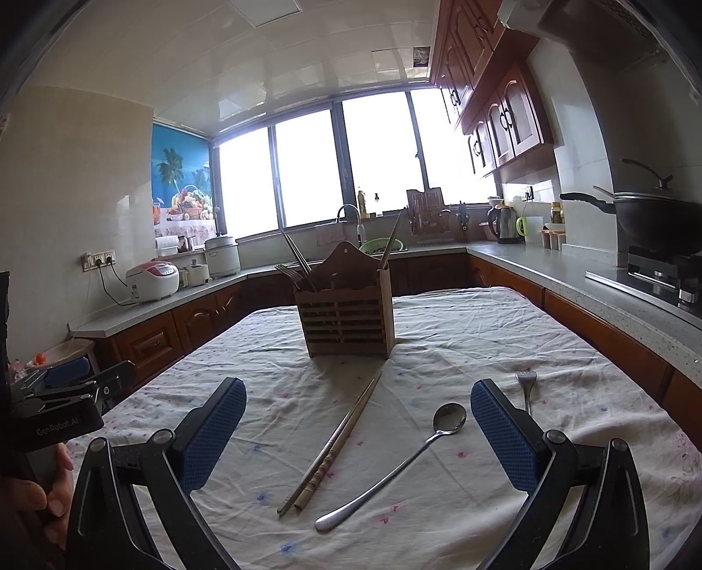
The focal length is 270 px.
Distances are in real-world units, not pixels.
1. The spot at (320, 377) and the spot at (353, 474): distance? A rough figure will do. Tell me briefly.
roughly 19 centimeters
2. What distance is there between the spot at (340, 421) and the spot at (389, 226)? A rough figure will do. Tell me briefly.
Roughly 190 centimeters.
3. Under 40 centimeters from the camera, the spot at (353, 474)?
yes
4. In this picture, how far from the camera is the spot at (320, 377)? A rough figure will do. Tell me briefly.
It's roughly 38 centimeters from the lens.
